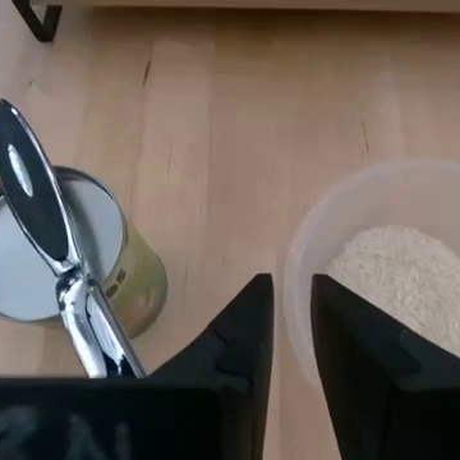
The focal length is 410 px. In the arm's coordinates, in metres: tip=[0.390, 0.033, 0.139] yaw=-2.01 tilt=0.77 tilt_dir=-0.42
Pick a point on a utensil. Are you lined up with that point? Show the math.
Utensil: at (28, 180)
Spot straight below the gripper: (279, 361)
Offset right in the image ~ -0.103 m
Offset up in the image ~ 0.055 m
Image right, in the arm's axes = (cos(yaw), sin(yaw)) = (cos(-2.01), sin(-2.01)) = (-0.425, -0.905)
Image up, in the arm's axes = (-sin(yaw), cos(yaw)) = (0.905, -0.425)
Move = offset right * image right + offset up * image up = -0.103 * (-0.425, -0.905) + 0.055 * (0.905, -0.425) = (0.094, 0.070) m
Target = tip + move = (0.390, 0.033) + (0.094, 0.070) = (0.484, 0.103) m
Distance to move = sqrt(0.094**2 + 0.070**2) = 0.117 m
Lined up (within 0.02 m)? 0.117 >= 0.02, so no
